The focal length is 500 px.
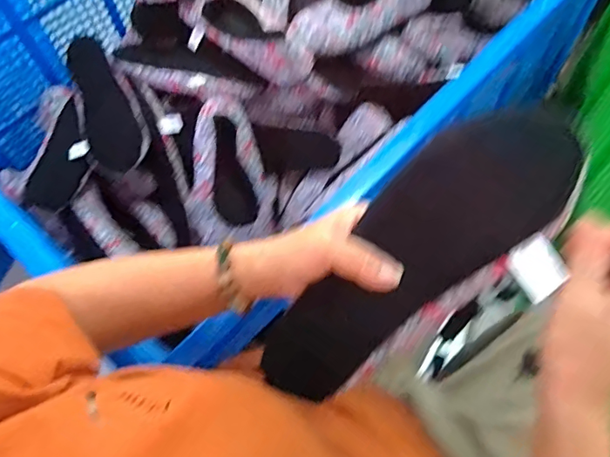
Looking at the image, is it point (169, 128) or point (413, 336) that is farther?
point (169, 128)

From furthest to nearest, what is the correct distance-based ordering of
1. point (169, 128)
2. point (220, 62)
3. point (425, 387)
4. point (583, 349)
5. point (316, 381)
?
point (220, 62) → point (169, 128) → point (425, 387) → point (316, 381) → point (583, 349)

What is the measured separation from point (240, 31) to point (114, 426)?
0.69m

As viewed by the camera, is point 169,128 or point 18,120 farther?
point 18,120

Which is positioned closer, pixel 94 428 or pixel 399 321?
pixel 94 428

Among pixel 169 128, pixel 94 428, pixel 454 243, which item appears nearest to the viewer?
pixel 94 428

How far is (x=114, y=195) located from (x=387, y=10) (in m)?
0.54

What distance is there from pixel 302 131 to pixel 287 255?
1.492 ft

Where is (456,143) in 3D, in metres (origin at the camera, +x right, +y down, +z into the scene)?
(0.097, -0.055, 0.321)

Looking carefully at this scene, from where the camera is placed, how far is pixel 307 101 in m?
0.79

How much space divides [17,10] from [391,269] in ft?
2.56

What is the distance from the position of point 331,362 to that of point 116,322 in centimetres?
17.1

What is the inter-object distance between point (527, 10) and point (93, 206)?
0.69 meters

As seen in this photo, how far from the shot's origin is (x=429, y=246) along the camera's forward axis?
33.1 centimetres

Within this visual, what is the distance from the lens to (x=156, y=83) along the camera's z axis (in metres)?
0.79

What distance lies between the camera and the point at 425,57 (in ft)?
2.64

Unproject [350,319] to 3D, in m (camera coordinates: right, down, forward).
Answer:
(0.033, 0.065, 0.357)

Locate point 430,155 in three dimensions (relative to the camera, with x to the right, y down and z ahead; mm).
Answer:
(83, -48, 331)

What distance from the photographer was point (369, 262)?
34.2 cm

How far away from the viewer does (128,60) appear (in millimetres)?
833

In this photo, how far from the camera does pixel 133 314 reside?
0.39 meters

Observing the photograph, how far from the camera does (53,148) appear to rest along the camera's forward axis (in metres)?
0.78

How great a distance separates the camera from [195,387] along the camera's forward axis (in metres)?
0.28
